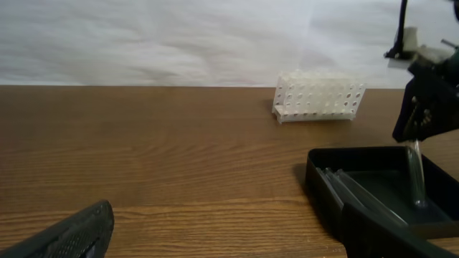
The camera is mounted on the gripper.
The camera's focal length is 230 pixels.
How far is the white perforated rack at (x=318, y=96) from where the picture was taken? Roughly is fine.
0.46 meters
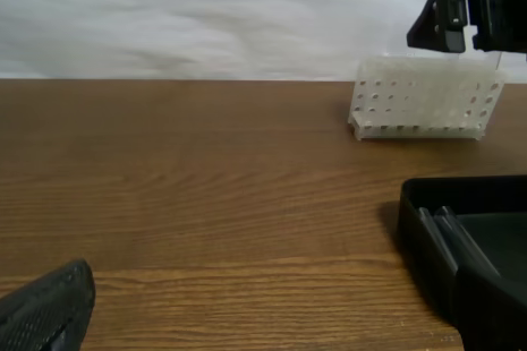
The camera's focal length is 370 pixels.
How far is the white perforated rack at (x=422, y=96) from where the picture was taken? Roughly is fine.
0.46 meters
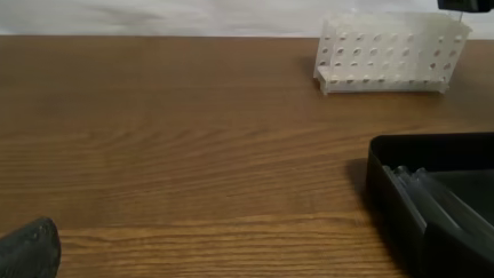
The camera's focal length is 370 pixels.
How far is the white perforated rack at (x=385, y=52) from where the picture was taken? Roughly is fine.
0.46 meters
